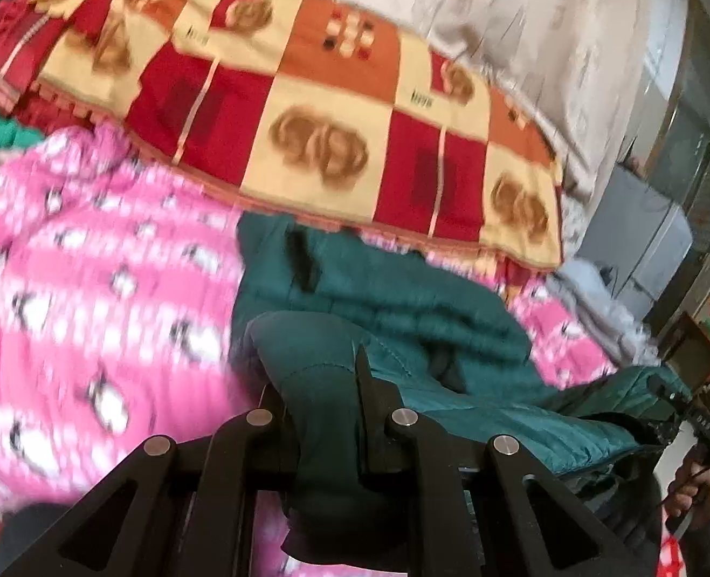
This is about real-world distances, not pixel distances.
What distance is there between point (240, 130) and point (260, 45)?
0.691 feet

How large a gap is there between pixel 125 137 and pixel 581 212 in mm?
1319

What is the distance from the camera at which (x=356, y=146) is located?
63.9 centimetres

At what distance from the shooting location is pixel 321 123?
2.019 ft

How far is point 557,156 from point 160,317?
3.417 feet

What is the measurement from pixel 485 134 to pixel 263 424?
33.89 inches

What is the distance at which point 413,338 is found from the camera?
365 mm

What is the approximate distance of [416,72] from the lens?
0.659 m

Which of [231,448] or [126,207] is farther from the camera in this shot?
[126,207]

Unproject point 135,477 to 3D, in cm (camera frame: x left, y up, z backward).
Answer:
(4.6, -4.1, -5.1)

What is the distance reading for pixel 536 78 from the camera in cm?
90.0

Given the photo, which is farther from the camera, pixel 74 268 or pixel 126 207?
pixel 126 207

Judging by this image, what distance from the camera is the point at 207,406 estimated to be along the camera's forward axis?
0.236 m

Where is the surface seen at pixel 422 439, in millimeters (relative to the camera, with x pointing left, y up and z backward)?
(-17, -36, -72)

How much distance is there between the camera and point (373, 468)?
6.9 centimetres

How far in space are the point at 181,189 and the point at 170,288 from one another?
315mm

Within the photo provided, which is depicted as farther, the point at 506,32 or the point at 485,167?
the point at 506,32

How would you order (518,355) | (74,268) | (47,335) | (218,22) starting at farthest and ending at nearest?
(218,22) > (518,355) > (74,268) > (47,335)

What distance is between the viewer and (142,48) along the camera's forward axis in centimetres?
40.6

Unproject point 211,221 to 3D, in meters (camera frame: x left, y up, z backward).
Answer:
(0.230, 0.108, -0.493)

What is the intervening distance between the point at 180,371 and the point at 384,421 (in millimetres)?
225

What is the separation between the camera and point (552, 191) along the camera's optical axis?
79.3cm

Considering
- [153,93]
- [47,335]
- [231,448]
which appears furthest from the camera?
[153,93]
